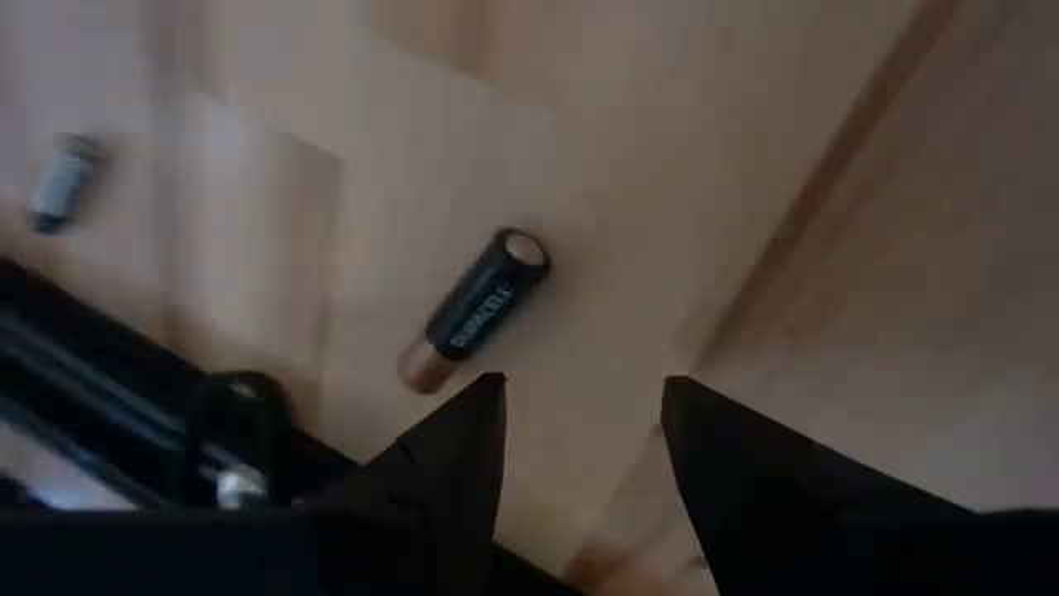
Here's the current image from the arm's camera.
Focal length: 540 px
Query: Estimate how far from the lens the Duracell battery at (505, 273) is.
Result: 5 inches.
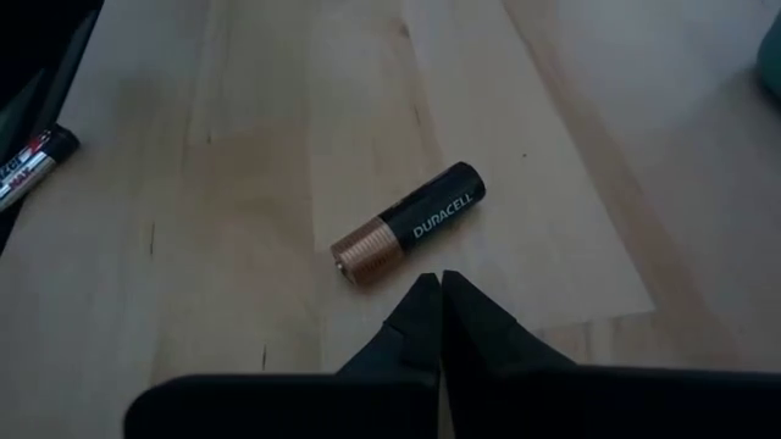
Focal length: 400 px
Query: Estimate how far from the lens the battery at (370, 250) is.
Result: 4 inches.
